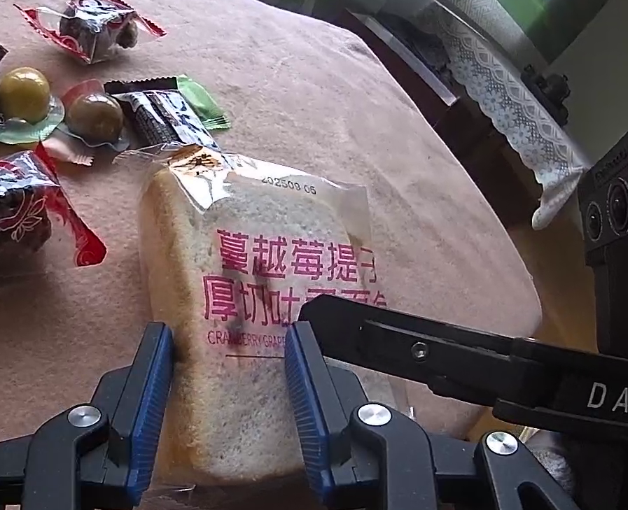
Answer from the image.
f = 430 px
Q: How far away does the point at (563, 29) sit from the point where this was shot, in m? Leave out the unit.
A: 1.729
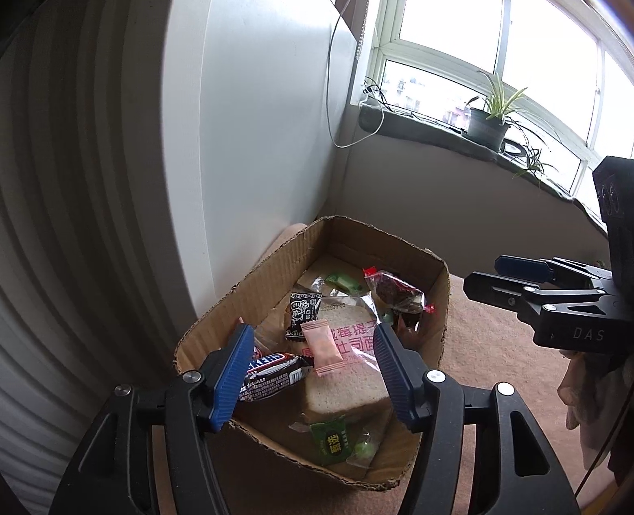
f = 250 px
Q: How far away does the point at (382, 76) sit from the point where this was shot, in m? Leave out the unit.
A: 1.099
